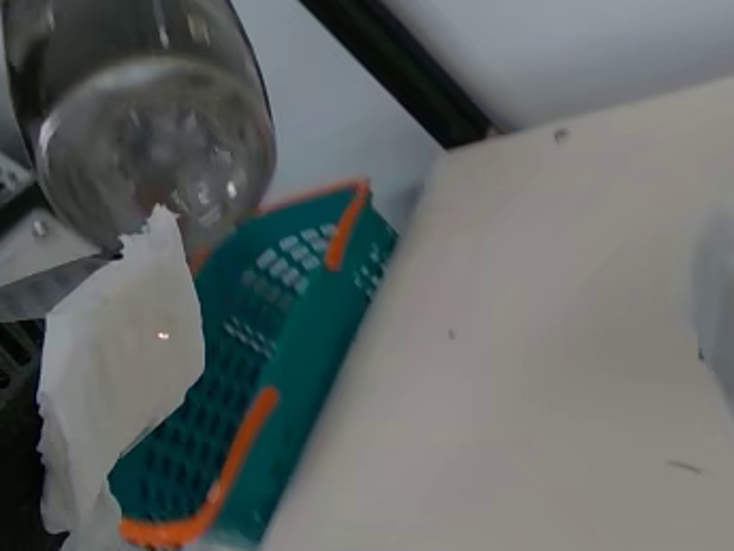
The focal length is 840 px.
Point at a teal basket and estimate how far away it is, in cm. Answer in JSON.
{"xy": [286, 272], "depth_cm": 100.5}
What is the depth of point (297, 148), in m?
1.05
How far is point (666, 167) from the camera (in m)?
0.64
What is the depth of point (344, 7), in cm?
74.7
